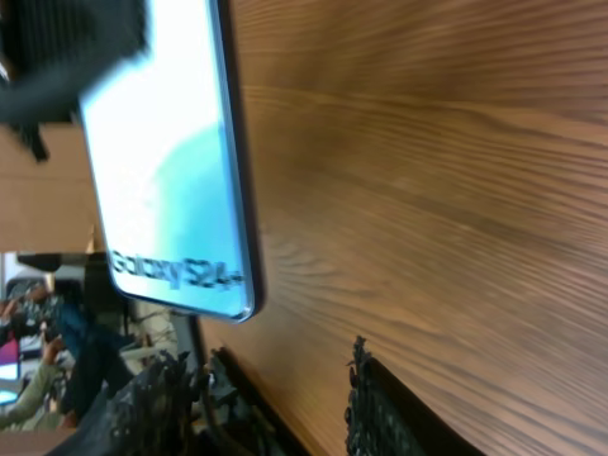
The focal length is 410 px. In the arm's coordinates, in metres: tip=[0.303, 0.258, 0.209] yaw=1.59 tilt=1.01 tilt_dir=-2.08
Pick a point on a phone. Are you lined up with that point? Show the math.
Phone: pixel (161, 109)
Spot straight below the gripper: (600, 293)
Offset right in the picture ~ -0.040 m
Offset up in the picture ~ 0.069 m
Picture right, in the arm's axes = (cos(yaw), sin(yaw)) = (cos(1.59), sin(1.59)) = (-0.019, 1.000)
Picture up, in the arm's axes = (-sin(yaw), cos(yaw)) = (-1.000, -0.019)
Move = offset right * picture right + offset up * picture up = -0.040 * (-0.019, 1.000) + 0.069 * (-1.000, -0.019) = (-0.068, -0.041) m
Target = tip + move = (0.303, 0.258) + (-0.068, -0.041) = (0.235, 0.217) m
Length of the move = sqrt((-0.068)**2 + (-0.041)**2) = 0.079 m
Lined up (within 0.02 m)? 0.079 >= 0.02, so no
